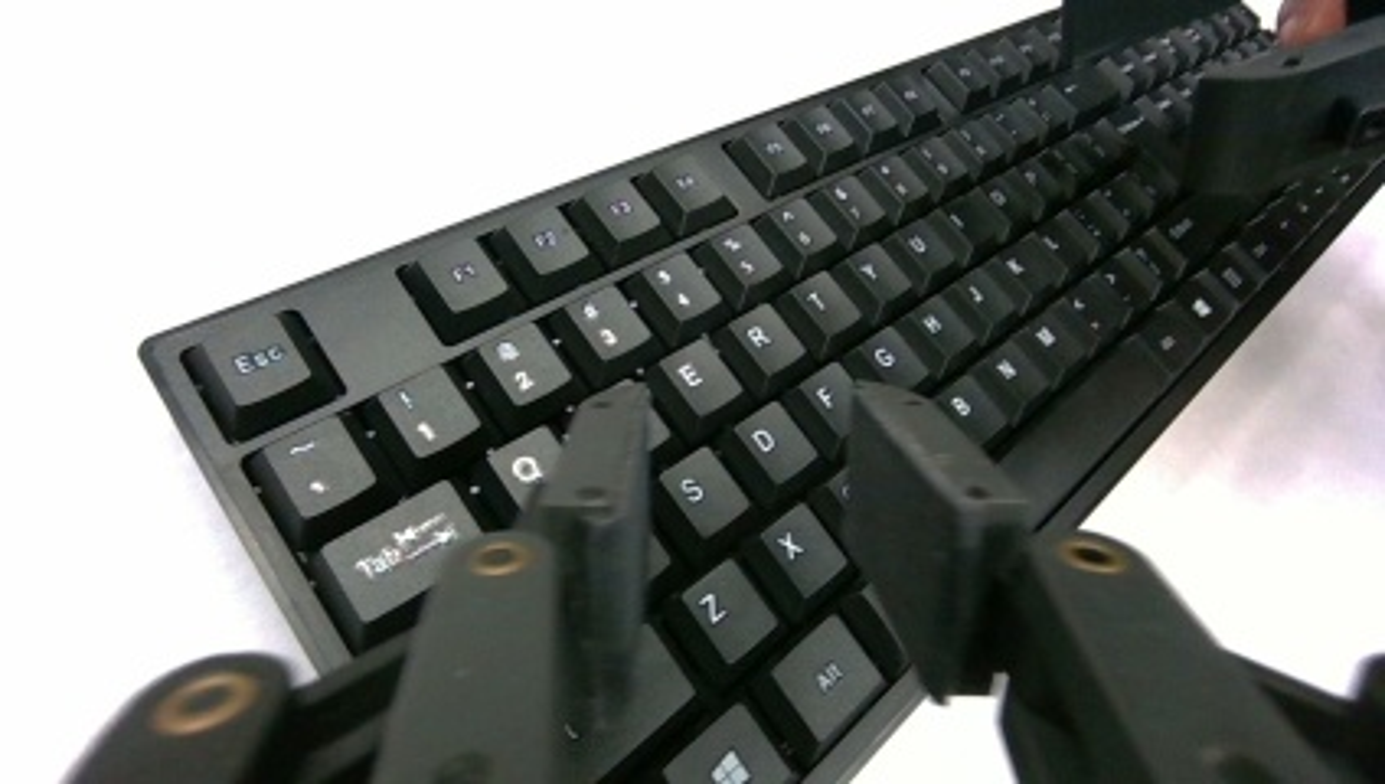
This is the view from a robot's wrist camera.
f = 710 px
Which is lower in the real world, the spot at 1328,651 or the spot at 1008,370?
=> the spot at 1328,651
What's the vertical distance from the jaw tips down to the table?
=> 1.6 inches
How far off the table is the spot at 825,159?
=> 0.9 inches
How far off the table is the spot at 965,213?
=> 0.9 inches
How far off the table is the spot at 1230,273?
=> 0.8 inches
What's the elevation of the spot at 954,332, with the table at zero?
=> 0.8 inches
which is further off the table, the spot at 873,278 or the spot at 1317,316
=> the spot at 873,278
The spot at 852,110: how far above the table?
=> 0.9 inches
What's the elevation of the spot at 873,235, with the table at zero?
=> 0.8 inches
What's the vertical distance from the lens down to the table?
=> 5.4 inches
